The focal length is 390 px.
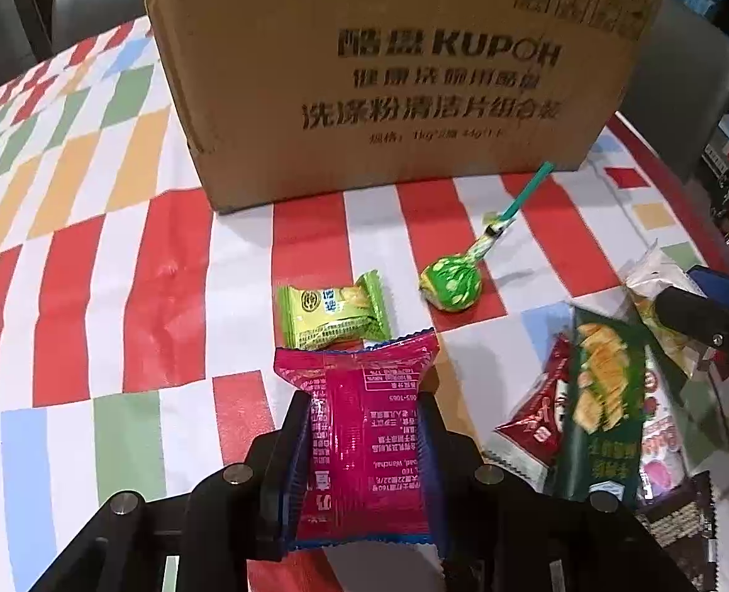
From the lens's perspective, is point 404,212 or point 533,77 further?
point 404,212

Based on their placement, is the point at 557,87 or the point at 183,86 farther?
the point at 557,87

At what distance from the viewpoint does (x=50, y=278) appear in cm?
17.2

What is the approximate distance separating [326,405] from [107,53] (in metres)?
0.513

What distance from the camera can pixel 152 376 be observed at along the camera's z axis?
150mm

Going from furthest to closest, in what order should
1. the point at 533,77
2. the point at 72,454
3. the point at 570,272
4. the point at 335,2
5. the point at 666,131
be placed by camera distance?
the point at 666,131
the point at 570,272
the point at 533,77
the point at 72,454
the point at 335,2

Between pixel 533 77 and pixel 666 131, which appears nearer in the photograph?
pixel 533 77

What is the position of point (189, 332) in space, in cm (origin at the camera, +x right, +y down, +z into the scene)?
(-7.9, 1.6, 16.1)

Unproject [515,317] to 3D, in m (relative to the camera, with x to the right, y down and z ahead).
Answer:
(0.070, 0.010, 0.170)

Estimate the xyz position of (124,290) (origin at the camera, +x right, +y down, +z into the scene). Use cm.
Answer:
(-12.3, -0.4, 17.1)

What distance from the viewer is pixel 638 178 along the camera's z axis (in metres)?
0.232

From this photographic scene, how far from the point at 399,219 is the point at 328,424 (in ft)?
0.397

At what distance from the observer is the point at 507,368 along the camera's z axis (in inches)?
6.22

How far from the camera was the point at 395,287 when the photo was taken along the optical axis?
6.94 inches

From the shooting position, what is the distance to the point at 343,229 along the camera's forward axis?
19.2cm

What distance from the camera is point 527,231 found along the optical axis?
0.197 m

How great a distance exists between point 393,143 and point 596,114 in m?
0.124

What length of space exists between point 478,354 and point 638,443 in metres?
0.083

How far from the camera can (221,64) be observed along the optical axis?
0.388ft

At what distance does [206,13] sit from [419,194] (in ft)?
0.468

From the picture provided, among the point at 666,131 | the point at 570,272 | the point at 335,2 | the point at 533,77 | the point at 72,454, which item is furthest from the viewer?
the point at 666,131

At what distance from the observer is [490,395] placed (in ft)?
0.499

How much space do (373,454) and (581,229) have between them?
18.0 centimetres
